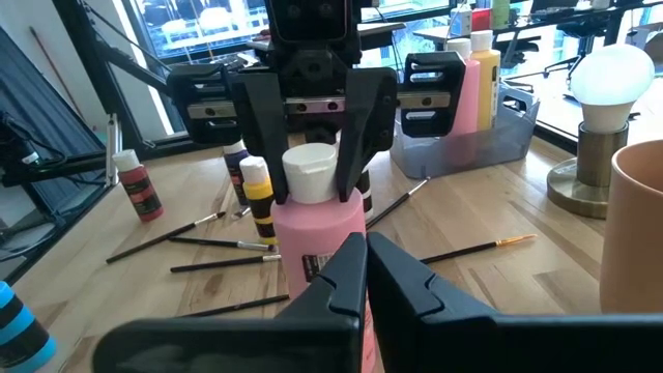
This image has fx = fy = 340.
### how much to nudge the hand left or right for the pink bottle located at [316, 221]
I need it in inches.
Left 0.9 in.

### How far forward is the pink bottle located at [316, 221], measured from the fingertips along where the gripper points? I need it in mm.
49 mm.

